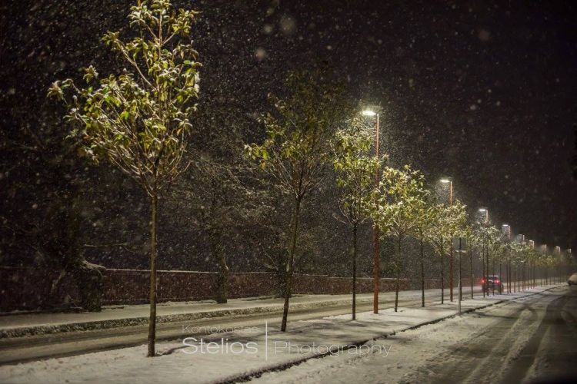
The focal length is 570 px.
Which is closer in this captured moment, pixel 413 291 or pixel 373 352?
pixel 373 352

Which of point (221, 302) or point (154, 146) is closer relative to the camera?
point (154, 146)

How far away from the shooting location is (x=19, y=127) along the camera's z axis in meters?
18.9

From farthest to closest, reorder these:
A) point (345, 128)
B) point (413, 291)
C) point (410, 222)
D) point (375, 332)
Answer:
point (413, 291)
point (410, 222)
point (345, 128)
point (375, 332)

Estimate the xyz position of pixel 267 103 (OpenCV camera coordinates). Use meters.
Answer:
(-1.32, -5.55, 35.88)

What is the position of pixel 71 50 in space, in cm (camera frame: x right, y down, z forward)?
(-750, -492, 1989)

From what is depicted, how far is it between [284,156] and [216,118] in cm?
1246

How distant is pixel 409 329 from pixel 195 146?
14.3 meters

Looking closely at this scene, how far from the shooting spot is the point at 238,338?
45.7ft

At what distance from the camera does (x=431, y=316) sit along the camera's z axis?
77.4ft

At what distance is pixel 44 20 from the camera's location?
1919cm

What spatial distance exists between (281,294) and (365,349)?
2237 centimetres

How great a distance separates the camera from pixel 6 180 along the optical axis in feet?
61.7

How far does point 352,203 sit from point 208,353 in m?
11.3

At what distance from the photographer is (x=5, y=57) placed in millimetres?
18453

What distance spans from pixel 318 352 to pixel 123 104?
6264 millimetres

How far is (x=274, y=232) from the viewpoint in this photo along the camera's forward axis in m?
31.3

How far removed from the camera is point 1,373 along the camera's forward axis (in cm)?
882

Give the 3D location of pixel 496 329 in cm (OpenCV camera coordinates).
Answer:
(693, 460, 1911)

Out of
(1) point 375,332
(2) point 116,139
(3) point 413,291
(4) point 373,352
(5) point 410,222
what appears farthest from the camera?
(3) point 413,291

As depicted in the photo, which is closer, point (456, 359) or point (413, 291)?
point (456, 359)

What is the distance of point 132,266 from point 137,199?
6635 mm

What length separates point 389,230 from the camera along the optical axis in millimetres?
26344
